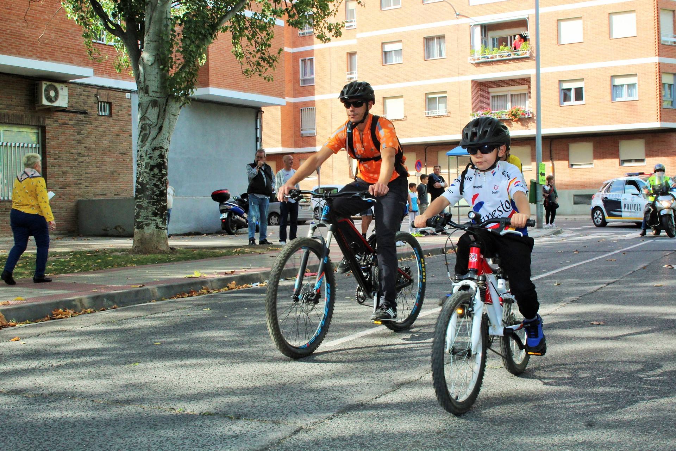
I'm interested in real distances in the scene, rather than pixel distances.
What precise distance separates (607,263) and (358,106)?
7.61m

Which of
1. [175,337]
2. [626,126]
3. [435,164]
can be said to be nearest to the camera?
[175,337]

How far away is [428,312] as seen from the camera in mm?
7184

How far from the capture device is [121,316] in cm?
746

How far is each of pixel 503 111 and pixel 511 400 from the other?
37.4 m

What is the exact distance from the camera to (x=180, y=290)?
916 centimetres

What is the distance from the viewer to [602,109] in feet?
121

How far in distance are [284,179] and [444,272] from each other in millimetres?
5694

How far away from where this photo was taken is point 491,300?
4098 mm

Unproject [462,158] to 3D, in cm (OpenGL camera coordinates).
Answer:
(669, 358, -3862)

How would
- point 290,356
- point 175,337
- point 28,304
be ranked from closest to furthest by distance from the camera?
point 290,356, point 175,337, point 28,304

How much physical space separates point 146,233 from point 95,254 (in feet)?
3.62

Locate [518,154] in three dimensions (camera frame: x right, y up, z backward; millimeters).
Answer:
(10104, 3961, -40344)

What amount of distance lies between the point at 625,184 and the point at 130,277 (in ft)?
60.8

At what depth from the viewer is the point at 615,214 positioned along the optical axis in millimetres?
23625

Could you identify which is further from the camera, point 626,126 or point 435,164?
point 435,164

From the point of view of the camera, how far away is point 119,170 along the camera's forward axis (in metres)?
21.8

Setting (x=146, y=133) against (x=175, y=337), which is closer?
(x=175, y=337)

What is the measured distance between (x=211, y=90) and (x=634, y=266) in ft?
52.8

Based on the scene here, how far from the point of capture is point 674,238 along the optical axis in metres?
17.3

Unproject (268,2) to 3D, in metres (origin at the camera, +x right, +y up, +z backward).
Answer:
(-1.56, 5.02, -16.19)

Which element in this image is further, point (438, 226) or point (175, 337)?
point (175, 337)

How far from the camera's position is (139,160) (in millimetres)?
13039
